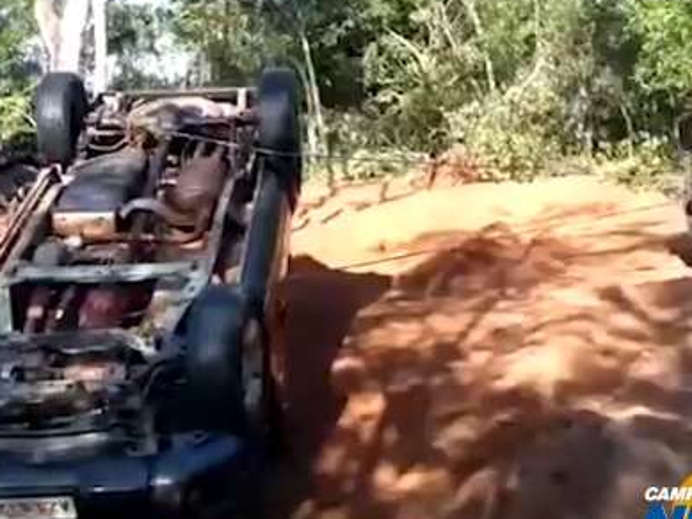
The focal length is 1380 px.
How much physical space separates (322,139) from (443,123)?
95.3 inches

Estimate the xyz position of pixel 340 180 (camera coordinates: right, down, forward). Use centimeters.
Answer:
(-8, -117, 2044)

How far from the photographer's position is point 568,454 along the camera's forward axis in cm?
581

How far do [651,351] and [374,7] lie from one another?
16075mm

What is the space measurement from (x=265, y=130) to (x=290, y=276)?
3244mm

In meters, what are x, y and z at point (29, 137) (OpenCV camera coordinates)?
(-3.67, -1.42, 15.82)

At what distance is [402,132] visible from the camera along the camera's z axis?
22711 millimetres

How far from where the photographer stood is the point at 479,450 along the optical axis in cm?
626

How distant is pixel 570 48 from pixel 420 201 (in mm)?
4190

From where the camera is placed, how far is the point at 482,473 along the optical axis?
5.94 meters

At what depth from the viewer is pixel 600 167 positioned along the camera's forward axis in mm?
18468

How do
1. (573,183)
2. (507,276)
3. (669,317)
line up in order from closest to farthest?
1. (669,317)
2. (507,276)
3. (573,183)

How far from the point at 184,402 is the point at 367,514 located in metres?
0.98

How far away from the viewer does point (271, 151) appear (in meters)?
7.70

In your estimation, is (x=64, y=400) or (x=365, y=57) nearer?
(x=64, y=400)

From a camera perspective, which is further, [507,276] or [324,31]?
[324,31]

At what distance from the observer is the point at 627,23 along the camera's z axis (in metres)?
18.7

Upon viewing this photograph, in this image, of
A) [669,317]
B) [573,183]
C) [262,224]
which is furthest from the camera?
[573,183]

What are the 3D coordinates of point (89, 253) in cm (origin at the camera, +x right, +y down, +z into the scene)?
(-130, -3, 693)

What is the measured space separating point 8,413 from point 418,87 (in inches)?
670

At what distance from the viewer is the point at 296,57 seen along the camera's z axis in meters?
23.9

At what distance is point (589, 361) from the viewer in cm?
734

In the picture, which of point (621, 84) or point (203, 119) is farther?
point (621, 84)
